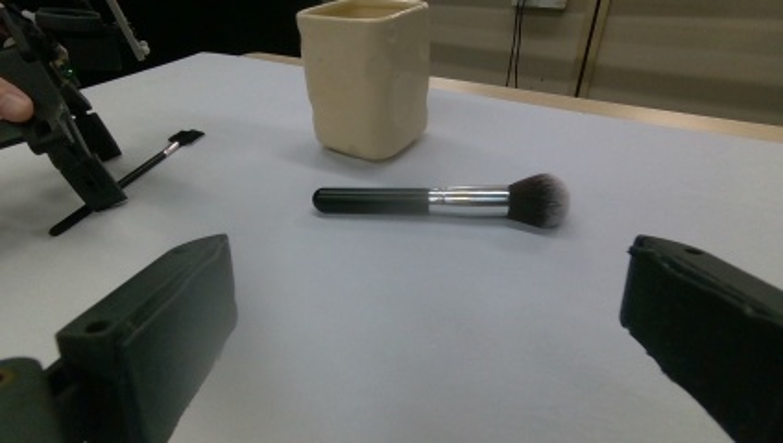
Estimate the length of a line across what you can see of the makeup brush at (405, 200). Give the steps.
Real size ≈ 16.2 cm
Edges: (313, 200), (567, 200)
Size in the image = 567 - 313 = 254 px
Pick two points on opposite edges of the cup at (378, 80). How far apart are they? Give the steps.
Real size ≈ 9.5 cm
Edges: (307, 80), (427, 80)
Size in the image = 427 - 307 = 120 px
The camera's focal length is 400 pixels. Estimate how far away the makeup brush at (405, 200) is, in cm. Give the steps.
Distance = focal length · real size / size in the image = 400 · 16.2 / 254 = 25.5 cm
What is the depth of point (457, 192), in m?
0.258
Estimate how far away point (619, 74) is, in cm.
130.9
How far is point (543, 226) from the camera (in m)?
0.249
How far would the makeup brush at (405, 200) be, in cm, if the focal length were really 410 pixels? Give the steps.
Distance = focal length · real size / size in the image = 410 · 16.2 / 254 = 26.1 cm
